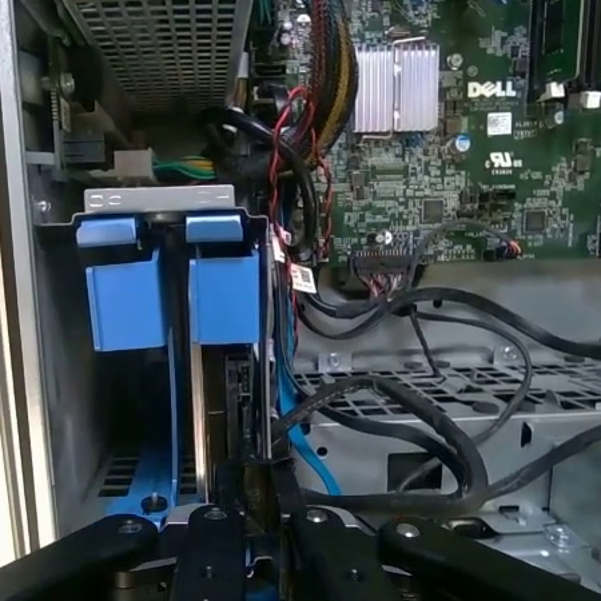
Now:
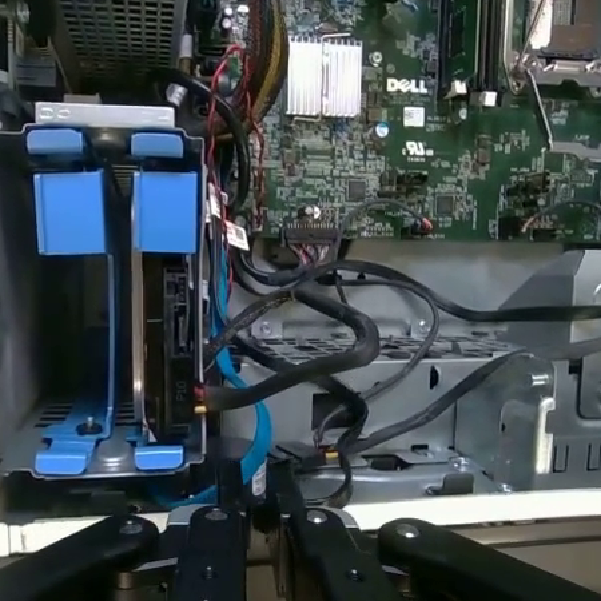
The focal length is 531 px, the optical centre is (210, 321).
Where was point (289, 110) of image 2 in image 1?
[356, 128]
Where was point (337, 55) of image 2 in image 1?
[410, 62]
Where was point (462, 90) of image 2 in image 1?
[559, 92]
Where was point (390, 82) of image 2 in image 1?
[472, 86]
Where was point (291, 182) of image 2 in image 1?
[360, 206]
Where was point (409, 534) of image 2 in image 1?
on the gripper
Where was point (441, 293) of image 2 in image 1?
[530, 319]
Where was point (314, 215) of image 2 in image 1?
[386, 241]
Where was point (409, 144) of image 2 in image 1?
[493, 156]
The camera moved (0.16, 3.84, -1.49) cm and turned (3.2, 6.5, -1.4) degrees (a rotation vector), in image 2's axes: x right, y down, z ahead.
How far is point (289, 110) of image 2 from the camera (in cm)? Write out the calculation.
Match in image 1: (356, 128)
Lens distortion: small
With the camera's turn undone = (356, 128) rotated by (-3.2, -6.5, 1.4) degrees = (295, 168)
Shift in y = 168 - 110 = 58 px
Pixels from centre = 168 - 321 = -153 px
Depth = (focal length * move down - pixels from centre * move ahead) / shift = (531 * 3.84 - (-153) * (-1.49)) / 58 = (2039.04 - 227.97) / 58 = 1811.07 / 58 = 31.2 cm
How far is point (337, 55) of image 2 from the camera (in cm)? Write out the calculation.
Match in image 1: (410, 62)
Lens distortion: small
With the camera's turn undone = (410, 62) rotated by (-3.2, -6.5, 1.4) degrees = (345, 110)
Shift in y = 110 - 55 = 55 px
Pixels from centre = 110 - 321 = -211 px
Depth = (focal length * move down - pixels from centre * move ahead) / shift = (531 * 3.84 - (-211) * (-1.49)) / 55 = (2039.04 - 314.39) / 55 = 1724.65 / 55 = 31.4 cm
